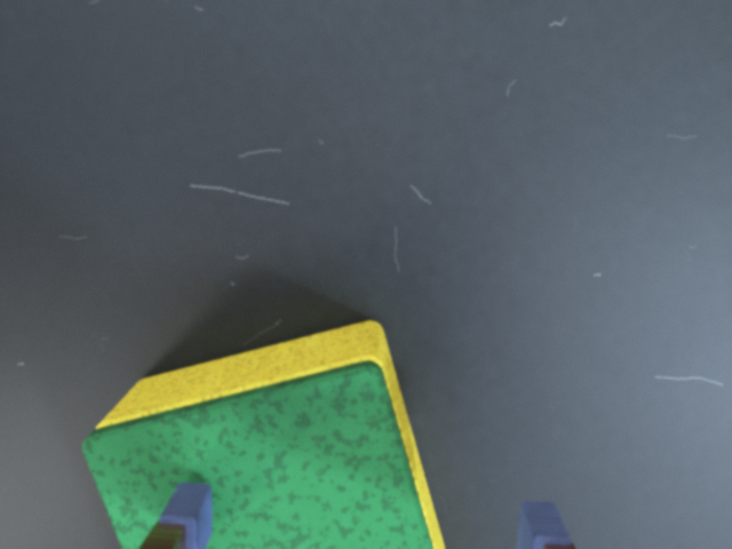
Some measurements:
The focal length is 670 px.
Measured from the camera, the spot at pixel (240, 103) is 0.177m away.
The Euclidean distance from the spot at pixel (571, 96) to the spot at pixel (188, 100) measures 0.101m.
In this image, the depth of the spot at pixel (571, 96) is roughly 0.174m.
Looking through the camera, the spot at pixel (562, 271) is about 0.185m away.
